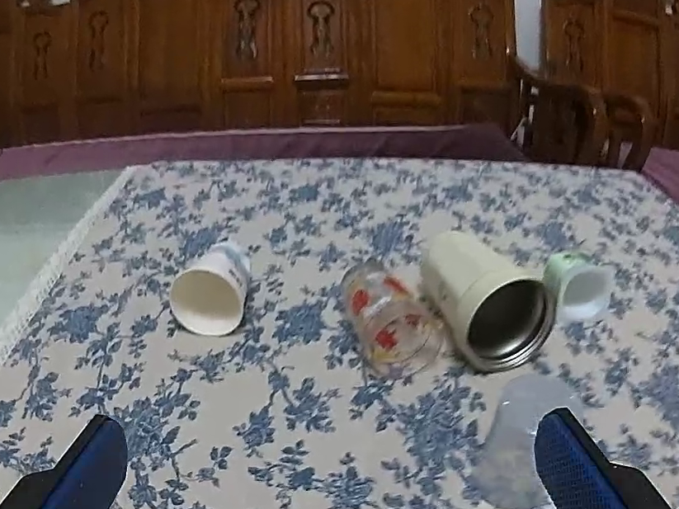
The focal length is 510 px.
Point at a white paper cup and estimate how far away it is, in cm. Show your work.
Pixel: (206, 299)
Edge pixels: (191, 265), (241, 319)
Size in pixels = √((241 − 191)² + (319 − 265)²) = 74 px
True size ≈ 6.7 cm
Depth = focal length × true size ÷ size in pixels = 510 × 6.7 ÷ 74 = 46.2 cm
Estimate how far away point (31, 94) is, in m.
1.403
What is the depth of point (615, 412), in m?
0.371
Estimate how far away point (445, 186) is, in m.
0.779
